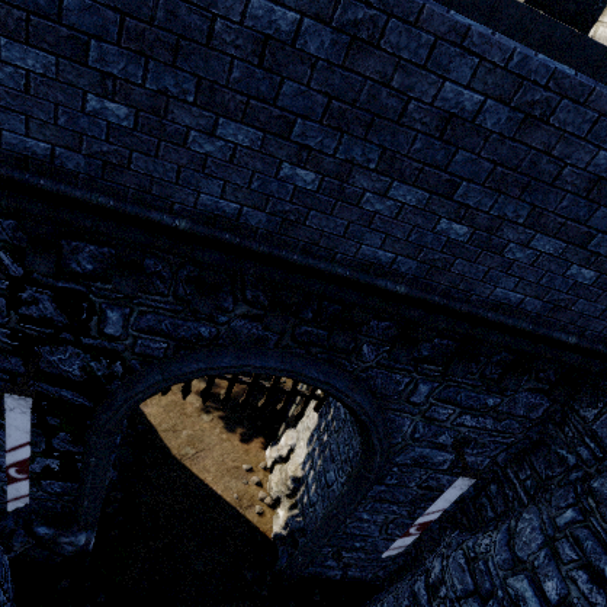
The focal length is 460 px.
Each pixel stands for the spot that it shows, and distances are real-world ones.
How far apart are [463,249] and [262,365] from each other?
10.0 ft

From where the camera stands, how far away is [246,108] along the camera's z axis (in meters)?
4.57

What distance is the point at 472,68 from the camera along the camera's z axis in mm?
4641

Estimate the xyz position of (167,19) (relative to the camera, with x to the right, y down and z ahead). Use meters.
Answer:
(-1.15, -2.33, 4.13)

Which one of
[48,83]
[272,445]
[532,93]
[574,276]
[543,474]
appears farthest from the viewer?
[272,445]

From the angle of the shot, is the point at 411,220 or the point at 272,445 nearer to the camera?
the point at 411,220

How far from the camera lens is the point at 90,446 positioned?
23.8 feet

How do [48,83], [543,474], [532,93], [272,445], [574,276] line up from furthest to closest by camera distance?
[272,445] → [543,474] → [574,276] → [532,93] → [48,83]

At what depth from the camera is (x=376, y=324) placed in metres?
6.77

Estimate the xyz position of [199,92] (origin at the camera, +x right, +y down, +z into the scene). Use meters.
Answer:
(-0.96, -1.89, 4.45)

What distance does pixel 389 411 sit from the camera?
25.7 ft

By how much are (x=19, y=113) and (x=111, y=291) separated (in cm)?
213

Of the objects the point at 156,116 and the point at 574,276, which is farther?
the point at 574,276

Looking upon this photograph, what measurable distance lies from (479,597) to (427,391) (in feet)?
12.3

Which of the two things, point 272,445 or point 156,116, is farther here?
point 272,445

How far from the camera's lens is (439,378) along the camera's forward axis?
7.51 m

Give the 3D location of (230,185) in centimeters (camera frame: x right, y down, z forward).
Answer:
(-77, -119, 493)

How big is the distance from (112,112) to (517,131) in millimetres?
3915

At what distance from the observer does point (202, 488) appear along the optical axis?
12.3 metres

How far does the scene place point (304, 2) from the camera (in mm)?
4200

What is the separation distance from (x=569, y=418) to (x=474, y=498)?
2.70m

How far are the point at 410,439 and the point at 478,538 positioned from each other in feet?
7.72

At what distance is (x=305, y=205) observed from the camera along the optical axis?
515 centimetres
